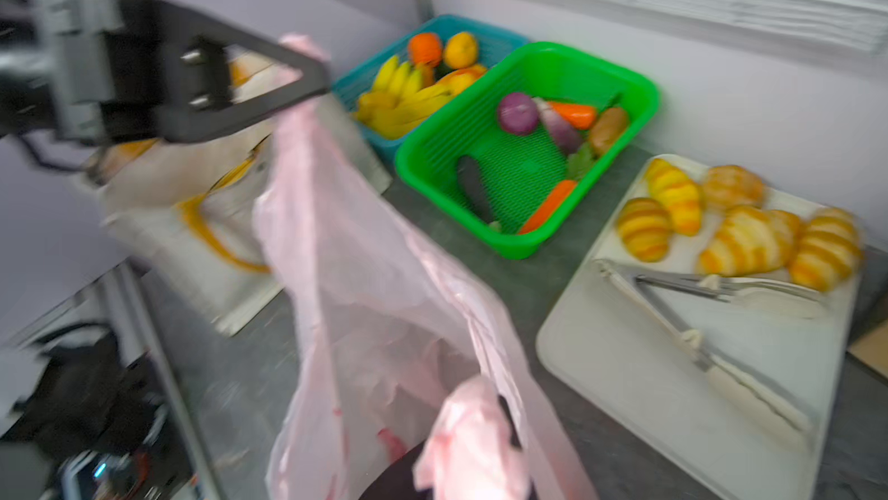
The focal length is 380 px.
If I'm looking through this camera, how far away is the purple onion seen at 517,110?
0.640 meters
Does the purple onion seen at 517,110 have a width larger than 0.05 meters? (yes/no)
yes
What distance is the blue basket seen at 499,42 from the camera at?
0.760 meters
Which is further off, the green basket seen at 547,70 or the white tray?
the green basket
